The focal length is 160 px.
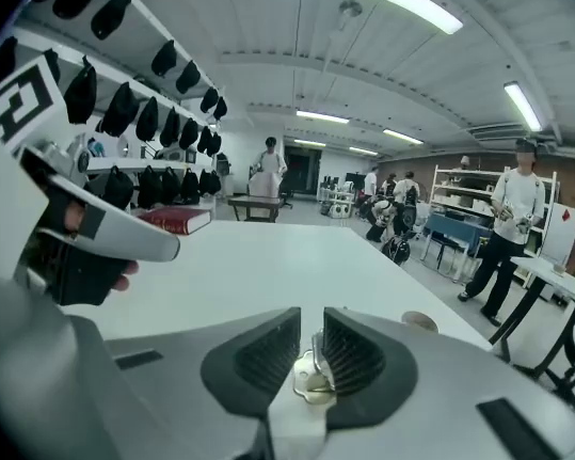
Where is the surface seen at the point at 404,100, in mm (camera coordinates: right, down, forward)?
(2184, -2559, 2093)

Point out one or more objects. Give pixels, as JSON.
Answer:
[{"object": "slim silver metal clip", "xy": [312, 378]}]

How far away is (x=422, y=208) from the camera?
310.4 centimetres

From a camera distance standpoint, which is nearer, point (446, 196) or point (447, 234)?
point (447, 234)

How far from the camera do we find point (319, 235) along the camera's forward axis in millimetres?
554

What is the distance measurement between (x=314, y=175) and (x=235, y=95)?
10.345 ft

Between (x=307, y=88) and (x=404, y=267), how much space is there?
374.9 centimetres

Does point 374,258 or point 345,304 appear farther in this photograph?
point 374,258

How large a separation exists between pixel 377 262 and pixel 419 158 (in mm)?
5683

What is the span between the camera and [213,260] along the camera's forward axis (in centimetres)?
34.5

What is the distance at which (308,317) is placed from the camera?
21.5 centimetres

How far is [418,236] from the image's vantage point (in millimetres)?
3085

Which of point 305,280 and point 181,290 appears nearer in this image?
point 181,290

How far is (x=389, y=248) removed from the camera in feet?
5.585

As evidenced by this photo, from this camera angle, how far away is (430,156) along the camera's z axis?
11.338ft

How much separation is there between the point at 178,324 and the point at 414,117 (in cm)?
472.5

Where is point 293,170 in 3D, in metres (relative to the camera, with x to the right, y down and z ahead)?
(0.172, -1.887, 4.899)

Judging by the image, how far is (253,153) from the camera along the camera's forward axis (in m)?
4.759
